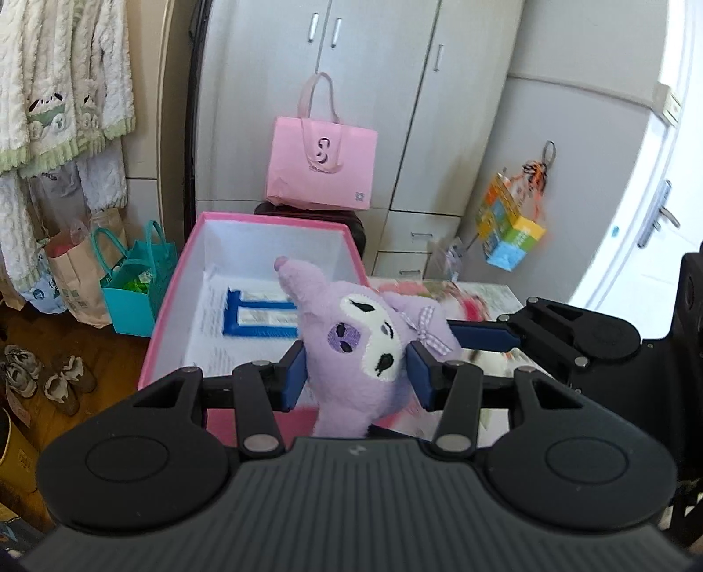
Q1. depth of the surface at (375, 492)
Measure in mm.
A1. 46 mm

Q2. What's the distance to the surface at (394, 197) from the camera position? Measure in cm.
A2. 121.7 cm

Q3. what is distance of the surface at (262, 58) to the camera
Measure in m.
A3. 0.808 m

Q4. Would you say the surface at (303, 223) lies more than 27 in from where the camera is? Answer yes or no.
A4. no

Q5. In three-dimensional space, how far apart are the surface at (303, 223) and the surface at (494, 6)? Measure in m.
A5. 1.134 m

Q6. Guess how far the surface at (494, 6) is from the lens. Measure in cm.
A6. 81.8 cm

